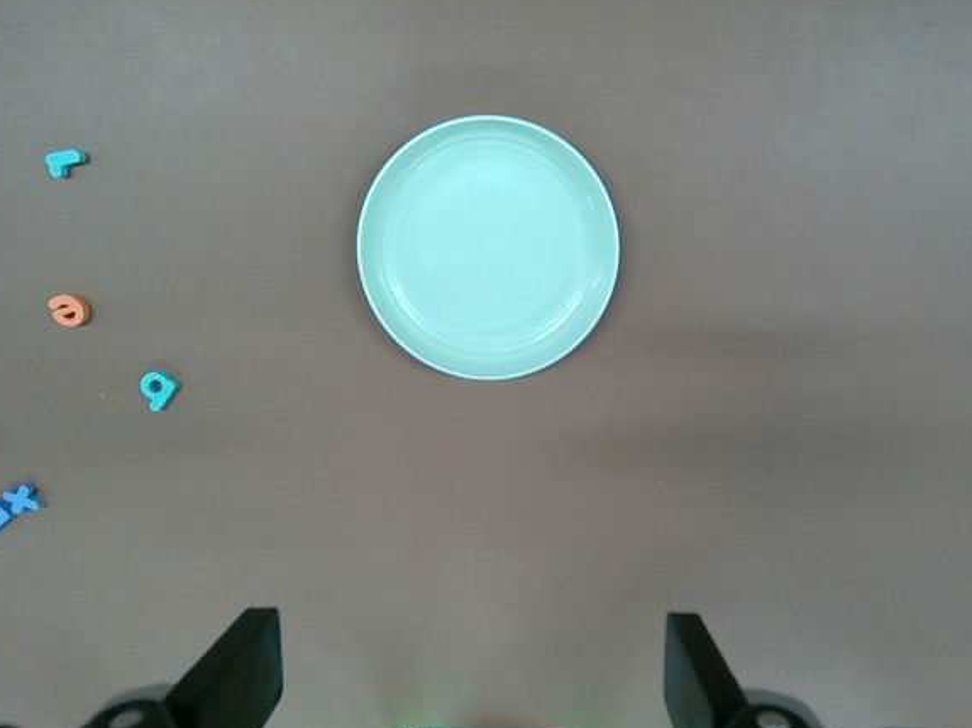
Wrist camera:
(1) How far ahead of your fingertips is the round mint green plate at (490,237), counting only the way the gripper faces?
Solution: 36.7 cm.
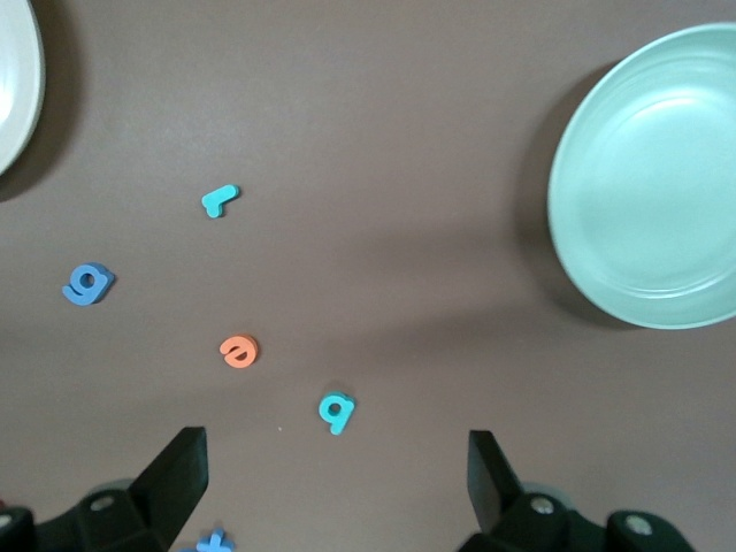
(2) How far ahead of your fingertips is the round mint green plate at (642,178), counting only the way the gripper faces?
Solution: 16.1 cm.
